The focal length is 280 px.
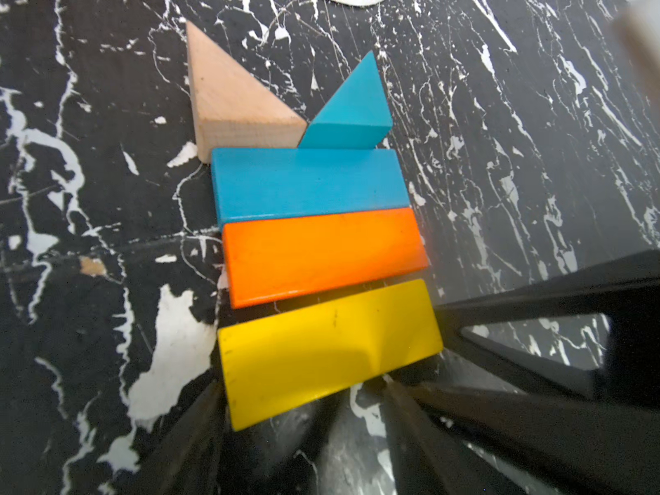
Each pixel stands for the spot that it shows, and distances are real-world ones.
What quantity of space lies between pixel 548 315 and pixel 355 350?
0.066 m

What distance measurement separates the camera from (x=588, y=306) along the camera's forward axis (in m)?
0.095

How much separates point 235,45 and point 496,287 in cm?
18.8

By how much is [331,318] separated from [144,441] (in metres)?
0.070

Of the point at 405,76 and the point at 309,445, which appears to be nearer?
the point at 309,445

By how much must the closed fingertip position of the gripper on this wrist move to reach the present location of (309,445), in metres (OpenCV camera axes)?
(0.000, 0.022, 0.010)

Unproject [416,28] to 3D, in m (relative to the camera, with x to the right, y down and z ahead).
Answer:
(0.061, -0.149, 0.203)

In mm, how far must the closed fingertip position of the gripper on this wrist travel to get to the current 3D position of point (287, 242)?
52

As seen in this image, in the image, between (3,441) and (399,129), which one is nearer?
(3,441)

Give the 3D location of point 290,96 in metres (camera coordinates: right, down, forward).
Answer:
(-0.021, -0.074, 0.143)

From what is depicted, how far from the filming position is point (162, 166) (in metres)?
0.107

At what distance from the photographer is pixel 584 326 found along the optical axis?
0.192 m

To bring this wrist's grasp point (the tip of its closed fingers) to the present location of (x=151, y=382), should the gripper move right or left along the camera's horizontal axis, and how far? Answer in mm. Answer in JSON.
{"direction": "left", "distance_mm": 52}

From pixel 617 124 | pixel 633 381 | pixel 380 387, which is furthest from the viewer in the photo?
pixel 617 124

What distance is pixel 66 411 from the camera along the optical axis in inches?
3.10

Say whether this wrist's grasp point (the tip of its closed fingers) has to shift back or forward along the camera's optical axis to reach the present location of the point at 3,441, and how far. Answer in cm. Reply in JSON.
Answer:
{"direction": "back", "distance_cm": 2.5}

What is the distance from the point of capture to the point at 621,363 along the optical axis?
0.310ft

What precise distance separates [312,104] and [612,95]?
0.348 m

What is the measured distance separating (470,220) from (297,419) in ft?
0.458

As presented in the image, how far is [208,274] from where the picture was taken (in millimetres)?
105

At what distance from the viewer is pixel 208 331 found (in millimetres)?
101

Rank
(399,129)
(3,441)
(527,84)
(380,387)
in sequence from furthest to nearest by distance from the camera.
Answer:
(527,84)
(399,129)
(380,387)
(3,441)

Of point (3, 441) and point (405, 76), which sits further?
point (405, 76)

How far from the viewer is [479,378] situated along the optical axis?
0.483 ft

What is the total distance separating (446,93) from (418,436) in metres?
0.197

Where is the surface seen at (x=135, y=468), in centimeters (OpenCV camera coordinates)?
(-6.1, 6.4, 8.3)

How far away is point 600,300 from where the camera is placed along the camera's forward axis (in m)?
0.093
